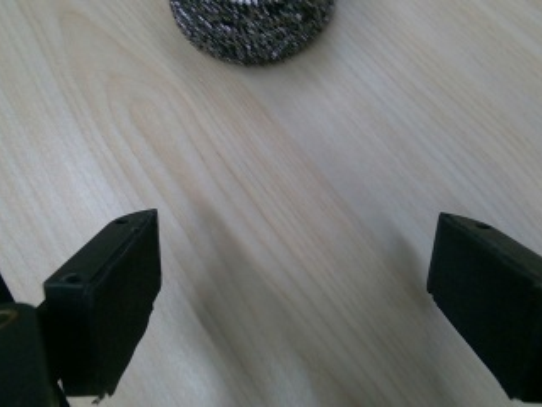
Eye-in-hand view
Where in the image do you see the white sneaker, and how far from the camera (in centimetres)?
white sneaker not found
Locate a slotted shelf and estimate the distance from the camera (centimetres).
not visible
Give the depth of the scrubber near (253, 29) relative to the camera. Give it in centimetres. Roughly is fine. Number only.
12
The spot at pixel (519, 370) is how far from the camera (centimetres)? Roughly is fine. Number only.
7
